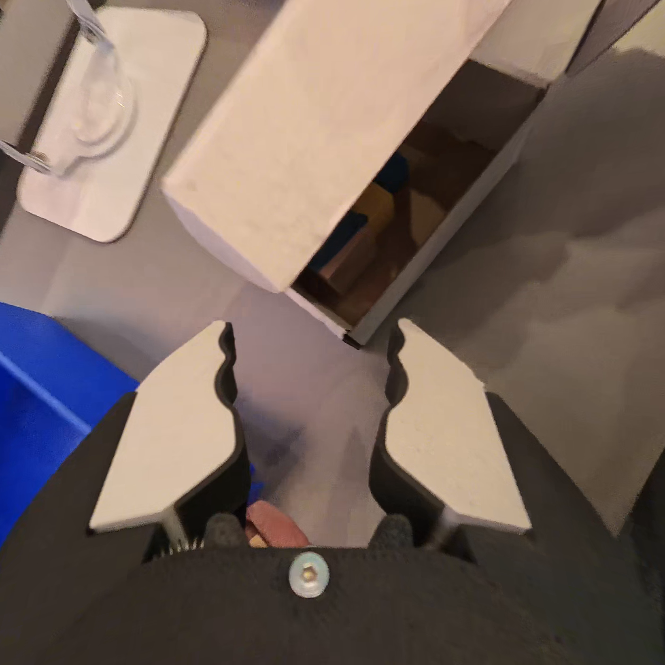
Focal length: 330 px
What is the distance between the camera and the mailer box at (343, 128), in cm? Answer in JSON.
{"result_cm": 10.4}

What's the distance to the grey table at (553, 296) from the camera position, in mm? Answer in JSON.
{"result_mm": 201}

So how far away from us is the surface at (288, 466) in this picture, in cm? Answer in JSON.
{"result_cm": 22.2}

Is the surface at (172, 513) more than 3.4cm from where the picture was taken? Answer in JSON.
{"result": true}

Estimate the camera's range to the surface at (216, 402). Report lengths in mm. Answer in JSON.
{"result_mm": 82}

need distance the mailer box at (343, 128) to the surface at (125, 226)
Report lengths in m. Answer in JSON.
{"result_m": 0.271}

